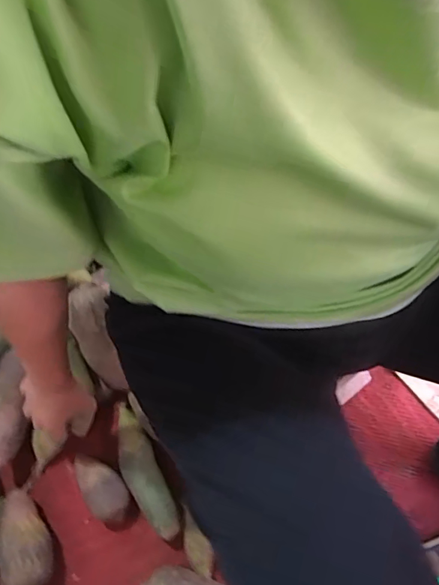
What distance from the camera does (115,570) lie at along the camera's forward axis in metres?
0.558

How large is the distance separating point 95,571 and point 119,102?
2.003ft

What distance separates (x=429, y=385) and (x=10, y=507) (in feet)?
2.153

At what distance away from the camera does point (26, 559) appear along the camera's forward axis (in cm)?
52.3

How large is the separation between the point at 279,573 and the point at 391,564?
6.2cm

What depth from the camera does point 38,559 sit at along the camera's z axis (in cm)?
52.8

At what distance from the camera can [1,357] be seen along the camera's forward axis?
2.159ft

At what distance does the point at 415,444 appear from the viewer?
25.08 inches

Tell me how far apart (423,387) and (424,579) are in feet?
1.779

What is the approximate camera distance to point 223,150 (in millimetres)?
211

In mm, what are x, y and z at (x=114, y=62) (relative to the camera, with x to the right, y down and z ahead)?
(-38, -79, 189)

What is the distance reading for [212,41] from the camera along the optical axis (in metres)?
0.179

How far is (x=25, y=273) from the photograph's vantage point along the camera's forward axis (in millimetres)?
300

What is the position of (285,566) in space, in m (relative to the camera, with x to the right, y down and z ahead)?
(0.038, 0.158, 0.230)

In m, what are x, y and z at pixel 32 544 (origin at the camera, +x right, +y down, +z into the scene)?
(-0.249, 0.338, 0.543)

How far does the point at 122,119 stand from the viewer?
0.201m
